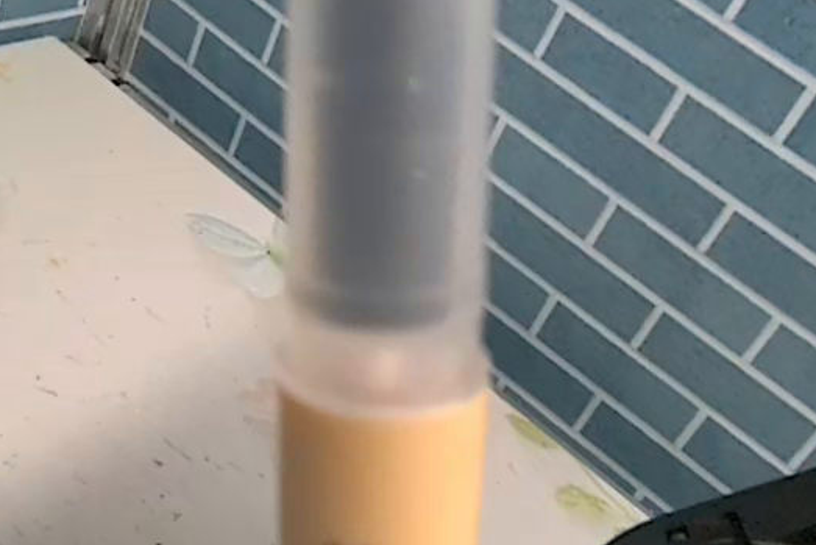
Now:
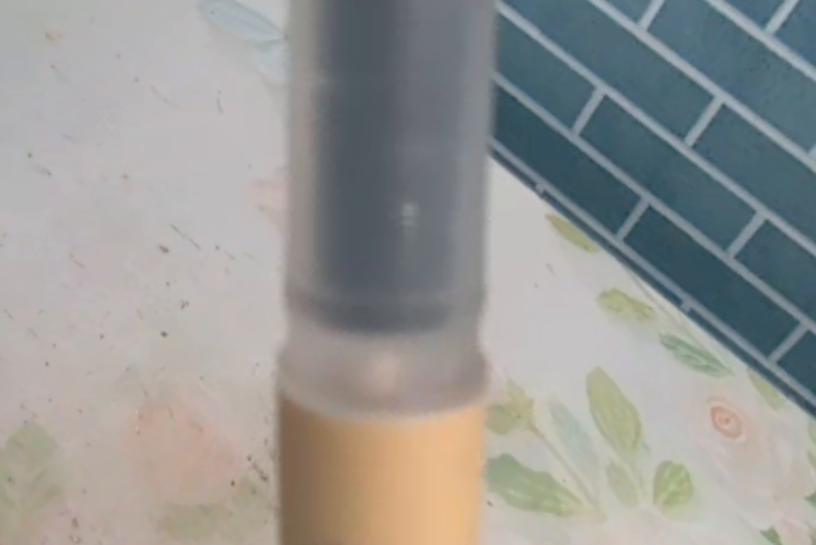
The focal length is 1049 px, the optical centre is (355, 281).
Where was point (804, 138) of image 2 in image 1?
[738, 339]
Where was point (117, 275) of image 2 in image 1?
[116, 490]
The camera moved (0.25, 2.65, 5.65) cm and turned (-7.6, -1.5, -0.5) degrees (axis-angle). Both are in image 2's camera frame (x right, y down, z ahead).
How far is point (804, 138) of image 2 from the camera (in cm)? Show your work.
In image 1: (738, 339)
Lens distortion: small, but non-square pixels can throw off triangulation
Depth ≈ 62.6 cm
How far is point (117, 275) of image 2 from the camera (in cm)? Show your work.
In image 1: (116, 490)
Lens distortion: small, but non-square pixels can throw off triangulation
Depth ≈ 46.6 cm
